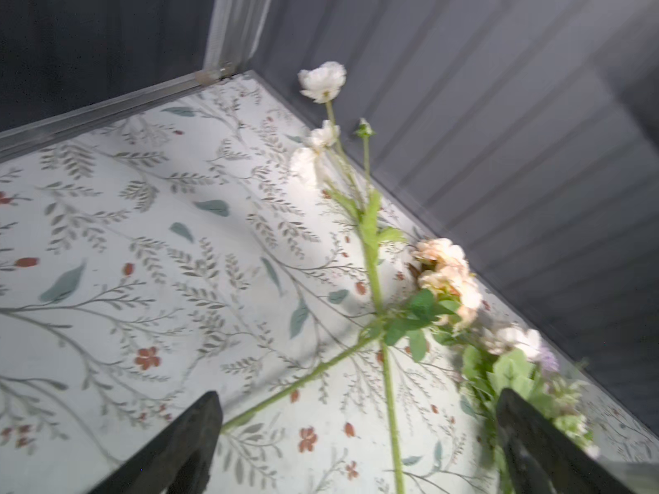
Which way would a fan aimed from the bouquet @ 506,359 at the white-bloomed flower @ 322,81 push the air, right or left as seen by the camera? left
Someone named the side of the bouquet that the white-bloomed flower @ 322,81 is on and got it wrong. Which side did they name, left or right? right
